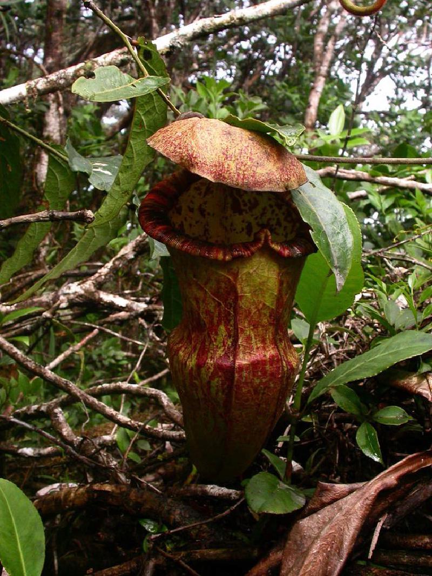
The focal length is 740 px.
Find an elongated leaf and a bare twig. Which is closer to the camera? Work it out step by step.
Elongated leaf: pixel (123, 179), depth ≈ 40.5 cm
Bare twig: pixel (200, 522), depth ≈ 45.3 cm
Compare the depths: 40.5 < 45.3
Closer: elongated leaf
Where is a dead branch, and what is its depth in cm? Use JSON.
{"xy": [126, 503], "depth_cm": 47.9}
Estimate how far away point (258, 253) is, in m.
0.401
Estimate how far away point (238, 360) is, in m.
0.404
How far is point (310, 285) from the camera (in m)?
0.471
